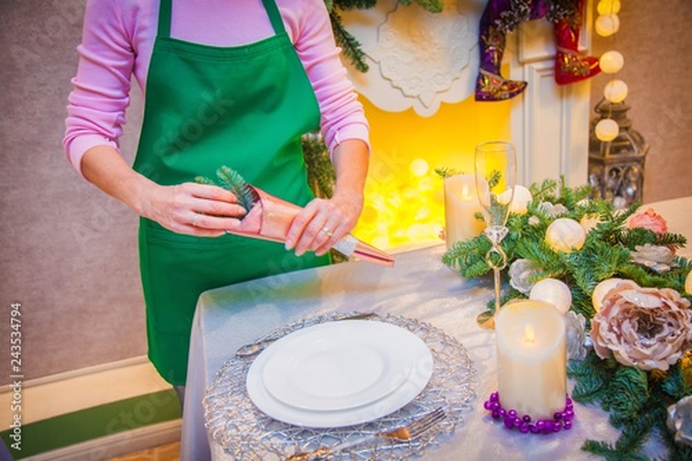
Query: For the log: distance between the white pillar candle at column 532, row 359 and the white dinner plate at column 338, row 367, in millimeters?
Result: 282 mm
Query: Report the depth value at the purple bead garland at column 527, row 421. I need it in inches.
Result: 47.2 in
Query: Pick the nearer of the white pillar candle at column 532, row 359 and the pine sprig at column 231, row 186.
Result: The white pillar candle
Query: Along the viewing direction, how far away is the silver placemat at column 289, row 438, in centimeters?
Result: 121.0 cm
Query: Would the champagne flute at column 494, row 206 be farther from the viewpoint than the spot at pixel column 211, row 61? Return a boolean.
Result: False
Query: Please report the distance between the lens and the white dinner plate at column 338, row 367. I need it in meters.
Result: 1.338 m
